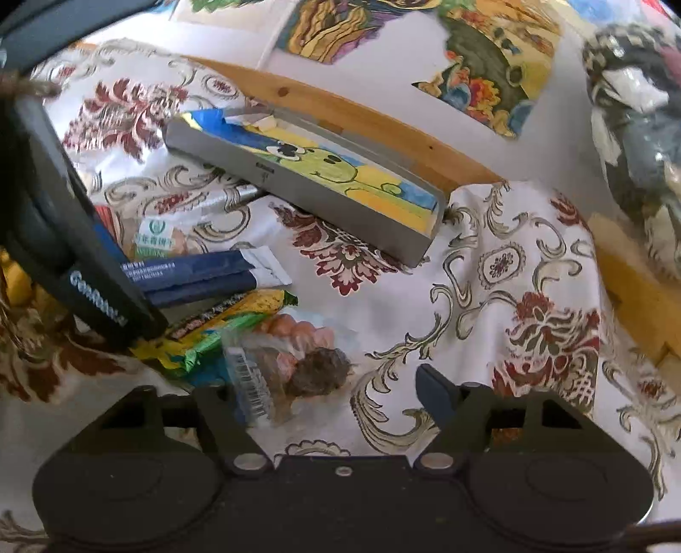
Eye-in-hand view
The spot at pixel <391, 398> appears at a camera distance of 0.208 m.
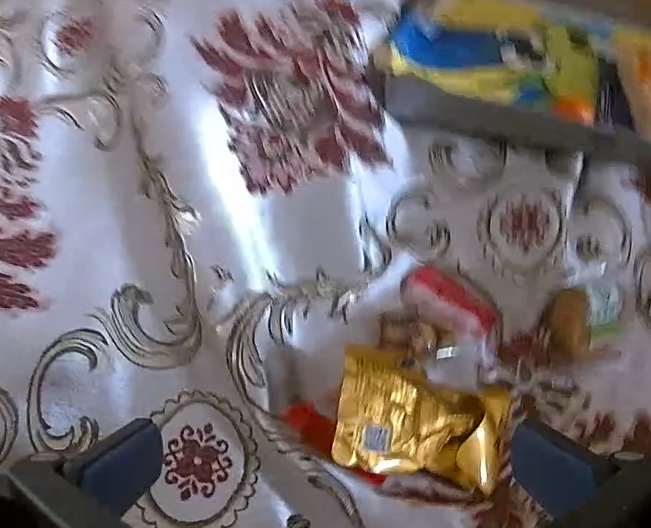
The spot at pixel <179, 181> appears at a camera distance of 0.306 m.
